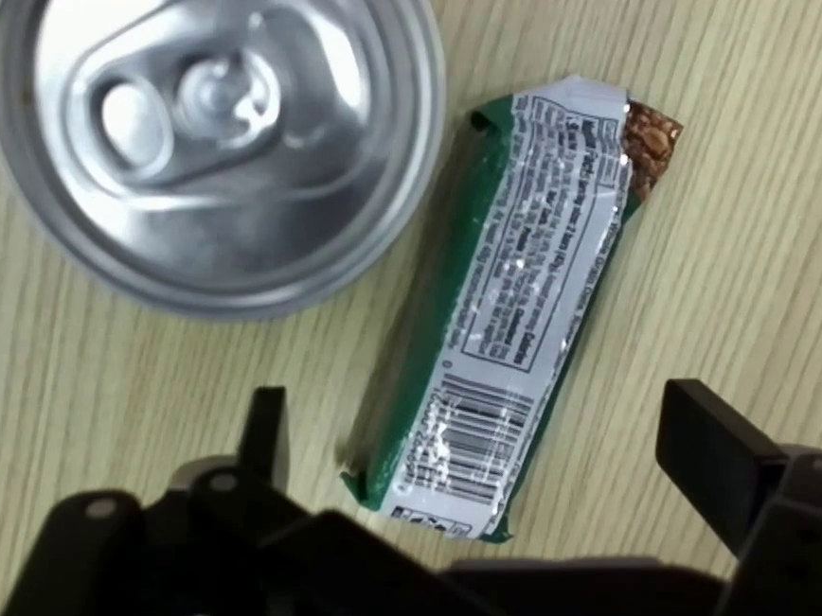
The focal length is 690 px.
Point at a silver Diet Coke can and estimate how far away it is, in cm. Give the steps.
Pixel: (225, 228)
Opposite edges: (5, 159), (435, 159)
Size in the image = 435 - 5 = 430 px
Actual size: about 5.2 cm
Depth = focal length * actual size / size in the image = 690 * 5.2 / 430 = 8.3 cm
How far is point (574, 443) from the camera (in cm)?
20.7
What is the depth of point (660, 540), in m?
0.216
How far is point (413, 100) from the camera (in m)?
0.084
